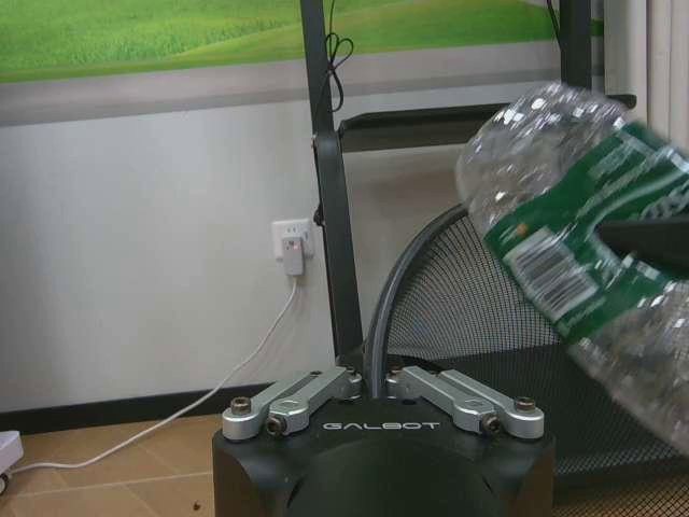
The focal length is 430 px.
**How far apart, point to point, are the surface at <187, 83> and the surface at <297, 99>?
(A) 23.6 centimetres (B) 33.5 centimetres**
(A)

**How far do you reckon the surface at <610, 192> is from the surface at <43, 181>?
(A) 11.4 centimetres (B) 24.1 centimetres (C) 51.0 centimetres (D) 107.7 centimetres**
(D)

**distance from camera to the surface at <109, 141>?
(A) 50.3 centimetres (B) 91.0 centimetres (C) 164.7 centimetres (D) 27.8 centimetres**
(B)

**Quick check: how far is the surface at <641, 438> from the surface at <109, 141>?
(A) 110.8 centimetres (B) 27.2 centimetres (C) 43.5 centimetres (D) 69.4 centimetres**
(A)

